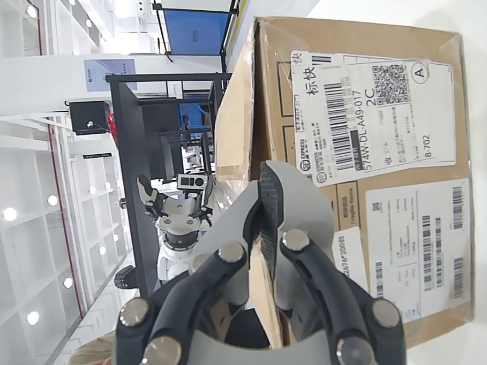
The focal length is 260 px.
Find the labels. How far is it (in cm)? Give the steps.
Position in the image: (372, 115)
Edges: (372, 56), (375, 175)
Span in the image = sqrt((375 - 372)^2 + (175 - 56)^2) = 119 px
Physical span ≈ 8.2 cm
Distance from the camera = focal length * physical span / span in the image = 260 * 8.2 / 119 = 17.9 cm
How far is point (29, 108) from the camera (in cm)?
268.6
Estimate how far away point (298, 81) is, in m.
0.163
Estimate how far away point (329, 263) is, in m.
0.080
